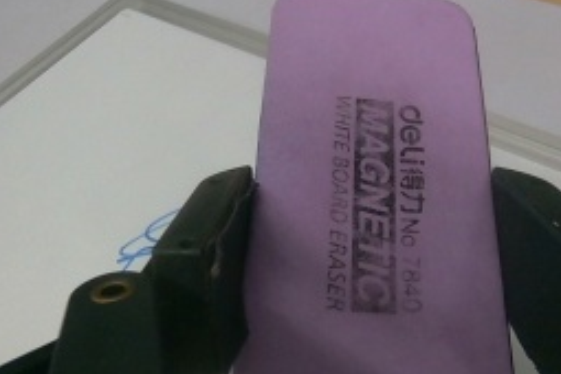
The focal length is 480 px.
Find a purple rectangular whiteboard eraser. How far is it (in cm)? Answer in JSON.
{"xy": [372, 366], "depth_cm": 8.2}
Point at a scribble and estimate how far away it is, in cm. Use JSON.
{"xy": [137, 249], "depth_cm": 22.2}
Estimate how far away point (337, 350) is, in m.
0.083
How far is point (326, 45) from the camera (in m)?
0.111
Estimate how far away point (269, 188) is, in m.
0.094
